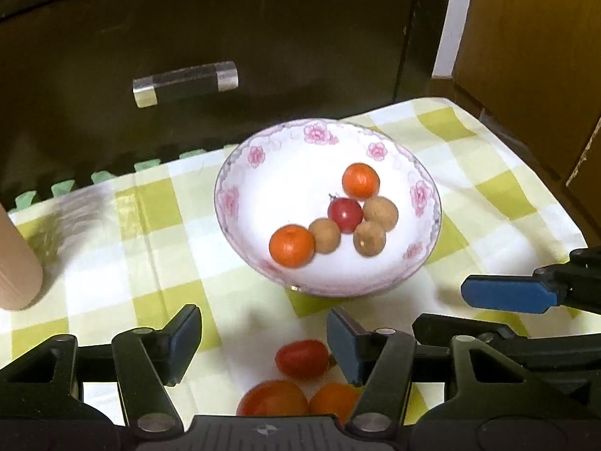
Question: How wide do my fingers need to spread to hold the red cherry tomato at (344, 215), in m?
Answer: I'd put it at 0.025 m.

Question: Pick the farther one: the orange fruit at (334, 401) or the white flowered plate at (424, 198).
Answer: That's the white flowered plate.

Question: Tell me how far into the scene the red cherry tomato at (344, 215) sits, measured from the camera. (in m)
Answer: The camera is 0.278 m from the red cherry tomato at (344, 215).

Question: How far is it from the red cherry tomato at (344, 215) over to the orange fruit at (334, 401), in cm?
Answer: Around 14.1 cm, point to point.

